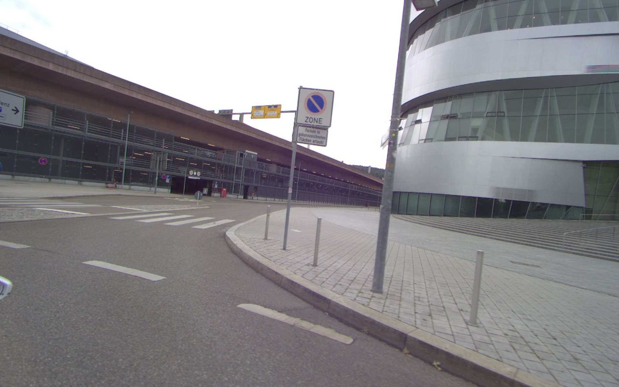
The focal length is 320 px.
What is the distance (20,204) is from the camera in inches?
493

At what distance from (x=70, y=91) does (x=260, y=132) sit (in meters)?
27.7

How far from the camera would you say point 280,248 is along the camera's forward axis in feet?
26.0

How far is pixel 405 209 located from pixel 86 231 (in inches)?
1964

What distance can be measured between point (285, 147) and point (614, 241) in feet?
166

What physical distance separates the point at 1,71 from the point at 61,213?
3030 centimetres

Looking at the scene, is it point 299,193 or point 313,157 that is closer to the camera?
point 299,193

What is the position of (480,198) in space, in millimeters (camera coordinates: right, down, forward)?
(23987, -560, 44926)

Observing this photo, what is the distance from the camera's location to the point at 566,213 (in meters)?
41.9

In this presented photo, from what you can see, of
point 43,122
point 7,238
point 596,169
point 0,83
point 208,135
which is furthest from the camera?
point 596,169

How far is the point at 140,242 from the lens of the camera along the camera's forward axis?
7503 mm

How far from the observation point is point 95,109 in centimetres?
3706

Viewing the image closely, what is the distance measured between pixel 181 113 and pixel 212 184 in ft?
33.8

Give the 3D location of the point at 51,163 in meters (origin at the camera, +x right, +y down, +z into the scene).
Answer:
(-24.06, -3.42, 29.55)

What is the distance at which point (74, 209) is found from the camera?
12.7 metres

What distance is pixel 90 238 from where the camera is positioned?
739 centimetres

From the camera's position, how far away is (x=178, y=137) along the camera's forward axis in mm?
46710

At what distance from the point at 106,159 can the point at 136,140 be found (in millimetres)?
3899

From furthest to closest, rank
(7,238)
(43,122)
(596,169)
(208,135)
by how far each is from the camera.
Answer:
(596,169) > (208,135) > (43,122) > (7,238)

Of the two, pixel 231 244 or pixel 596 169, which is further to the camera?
pixel 596 169

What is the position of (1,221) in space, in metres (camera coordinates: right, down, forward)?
(-7.97, 0.48, 8.18)

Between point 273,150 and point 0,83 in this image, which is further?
point 273,150

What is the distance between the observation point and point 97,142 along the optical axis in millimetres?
32933
